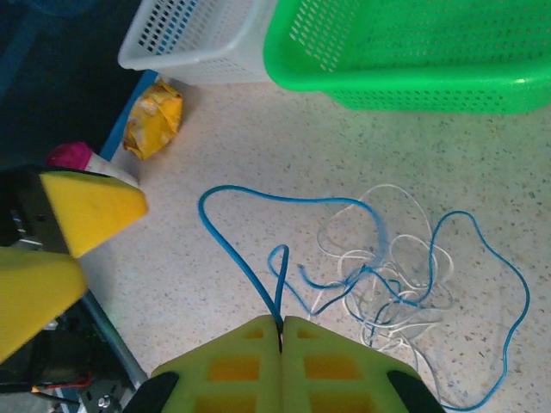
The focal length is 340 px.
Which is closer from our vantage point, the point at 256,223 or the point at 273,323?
the point at 273,323

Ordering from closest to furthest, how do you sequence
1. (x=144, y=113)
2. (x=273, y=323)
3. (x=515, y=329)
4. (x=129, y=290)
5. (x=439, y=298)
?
(x=273, y=323), (x=515, y=329), (x=439, y=298), (x=129, y=290), (x=144, y=113)

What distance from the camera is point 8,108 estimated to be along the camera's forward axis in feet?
1.828

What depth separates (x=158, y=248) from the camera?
46.0 centimetres

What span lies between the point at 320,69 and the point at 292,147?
8.8 cm

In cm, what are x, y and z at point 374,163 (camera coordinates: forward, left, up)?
(32.0, -9.3, 4.5)

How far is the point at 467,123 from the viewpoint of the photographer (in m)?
0.283

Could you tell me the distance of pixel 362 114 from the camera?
0.345m

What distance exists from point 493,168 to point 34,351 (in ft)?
1.654

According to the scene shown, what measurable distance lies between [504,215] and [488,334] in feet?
0.284

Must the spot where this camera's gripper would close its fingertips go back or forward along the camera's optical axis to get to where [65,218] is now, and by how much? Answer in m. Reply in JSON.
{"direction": "forward", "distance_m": 0.113}

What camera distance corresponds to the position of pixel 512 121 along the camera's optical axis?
26.4 cm

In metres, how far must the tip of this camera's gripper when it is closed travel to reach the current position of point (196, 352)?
0.029

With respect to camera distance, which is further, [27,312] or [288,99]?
[288,99]

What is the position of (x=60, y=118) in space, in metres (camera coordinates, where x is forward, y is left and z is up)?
(0.613, 0.397, 0.169)

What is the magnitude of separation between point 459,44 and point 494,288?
220 millimetres

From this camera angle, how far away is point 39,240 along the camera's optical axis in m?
0.209

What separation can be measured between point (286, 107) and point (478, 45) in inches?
8.01

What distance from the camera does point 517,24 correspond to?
281 mm

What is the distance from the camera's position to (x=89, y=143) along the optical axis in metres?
0.663

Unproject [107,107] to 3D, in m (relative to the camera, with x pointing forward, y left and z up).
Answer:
(0.661, 0.335, 0.203)

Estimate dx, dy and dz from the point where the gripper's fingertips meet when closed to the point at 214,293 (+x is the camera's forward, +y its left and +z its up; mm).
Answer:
(285, 71, -59)

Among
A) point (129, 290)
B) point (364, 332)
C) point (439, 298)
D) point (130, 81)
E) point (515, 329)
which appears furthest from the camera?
point (130, 81)

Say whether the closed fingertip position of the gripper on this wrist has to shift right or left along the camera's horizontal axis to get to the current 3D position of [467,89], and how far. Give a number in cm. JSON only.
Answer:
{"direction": "right", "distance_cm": 11.2}

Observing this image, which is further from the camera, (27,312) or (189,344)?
(189,344)

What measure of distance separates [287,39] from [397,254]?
22.1 cm

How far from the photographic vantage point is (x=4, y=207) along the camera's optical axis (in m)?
0.191
